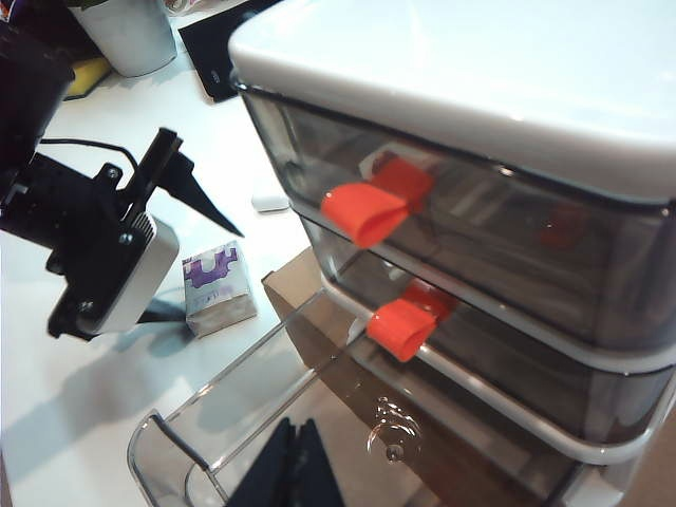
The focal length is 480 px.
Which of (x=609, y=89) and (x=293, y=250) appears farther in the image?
(x=293, y=250)

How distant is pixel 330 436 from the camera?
0.31m

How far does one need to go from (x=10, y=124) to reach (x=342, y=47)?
21.6 centimetres

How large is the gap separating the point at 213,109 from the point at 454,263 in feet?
2.18

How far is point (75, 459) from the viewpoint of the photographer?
341mm

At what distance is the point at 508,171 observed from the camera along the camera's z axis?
3.44 inches

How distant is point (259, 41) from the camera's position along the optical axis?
0.13 meters

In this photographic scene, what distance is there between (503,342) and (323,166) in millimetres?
71

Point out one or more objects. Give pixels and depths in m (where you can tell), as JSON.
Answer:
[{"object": "small white case", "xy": [269, 199], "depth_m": 0.489}, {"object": "empty clear tray", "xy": [243, 401]}]

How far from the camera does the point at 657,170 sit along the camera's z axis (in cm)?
6.9

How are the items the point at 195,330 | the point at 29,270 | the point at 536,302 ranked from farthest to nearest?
the point at 29,270
the point at 195,330
the point at 536,302

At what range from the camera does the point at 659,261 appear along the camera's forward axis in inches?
3.15

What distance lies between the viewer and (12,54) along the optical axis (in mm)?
228

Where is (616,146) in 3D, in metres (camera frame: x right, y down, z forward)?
(0.040, -0.016, 0.071)

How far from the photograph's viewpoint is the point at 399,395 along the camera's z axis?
22.4cm

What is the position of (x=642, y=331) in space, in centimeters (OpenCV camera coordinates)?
(5.8, 1.5, 9.3)

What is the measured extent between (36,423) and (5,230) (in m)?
0.16

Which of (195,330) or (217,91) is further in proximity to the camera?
(217,91)
